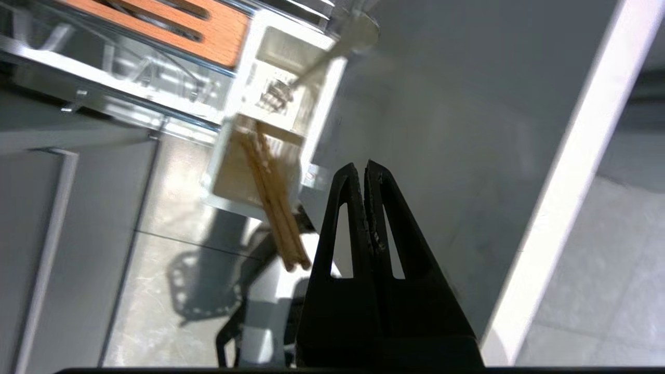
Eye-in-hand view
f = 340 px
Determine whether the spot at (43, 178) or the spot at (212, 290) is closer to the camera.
That's the spot at (43, 178).
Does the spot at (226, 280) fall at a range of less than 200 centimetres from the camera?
Yes.
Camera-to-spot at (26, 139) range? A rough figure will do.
Its depth is about 36 centimetres.
